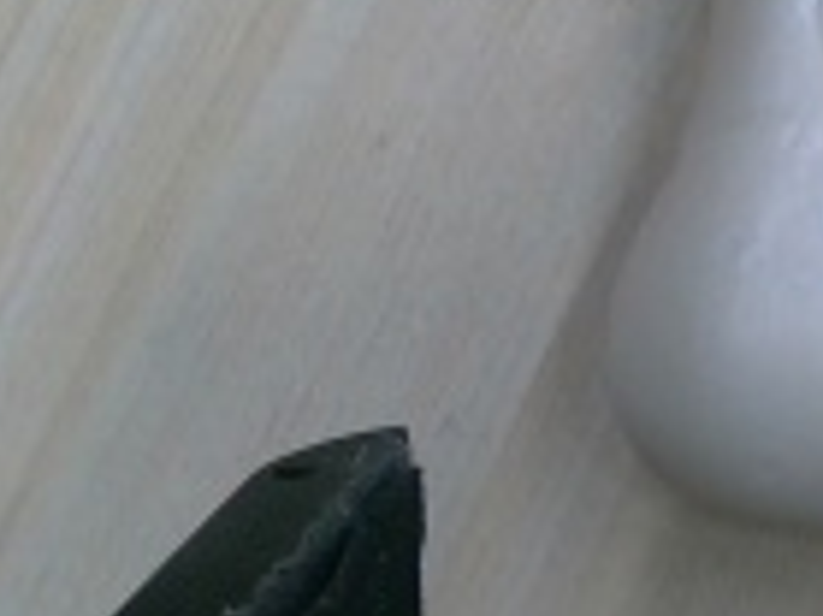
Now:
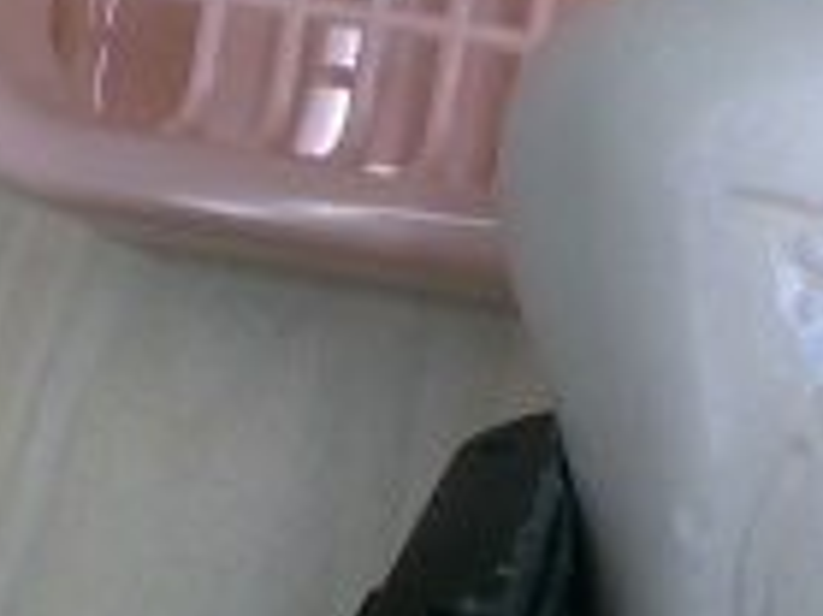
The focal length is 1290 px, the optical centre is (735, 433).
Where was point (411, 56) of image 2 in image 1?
out of view
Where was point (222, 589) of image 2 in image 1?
out of view
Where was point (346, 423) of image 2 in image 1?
out of view
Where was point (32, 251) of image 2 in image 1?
out of view
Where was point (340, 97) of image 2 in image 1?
out of view
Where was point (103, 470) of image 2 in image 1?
out of view
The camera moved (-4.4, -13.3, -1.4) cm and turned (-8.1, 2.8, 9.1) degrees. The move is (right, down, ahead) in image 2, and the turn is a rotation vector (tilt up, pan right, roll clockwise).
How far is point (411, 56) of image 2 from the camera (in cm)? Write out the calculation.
Same point in image 1: out of view, so can't triangulate
Depth ≈ 13.8 cm
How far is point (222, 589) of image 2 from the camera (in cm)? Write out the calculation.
Same point in image 1: out of view, so can't triangulate
Depth ≈ 15.2 cm
